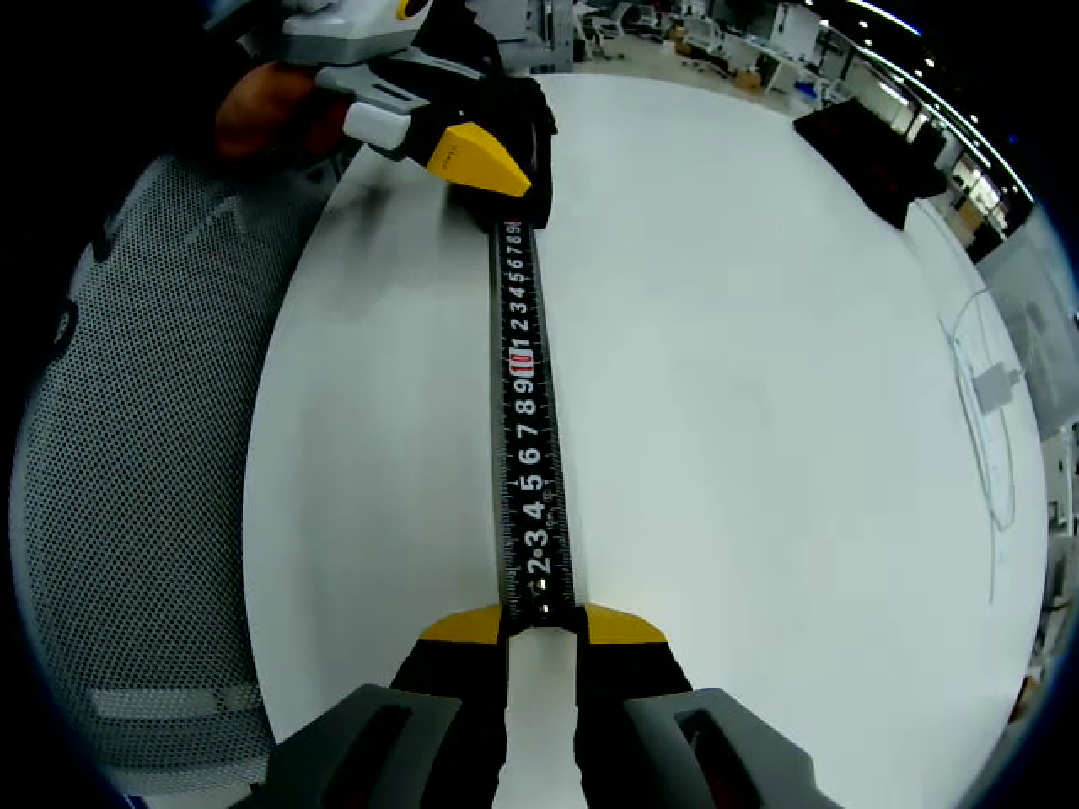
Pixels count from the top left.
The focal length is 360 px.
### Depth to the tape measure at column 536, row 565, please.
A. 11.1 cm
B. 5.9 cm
A

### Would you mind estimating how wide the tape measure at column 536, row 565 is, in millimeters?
22 mm

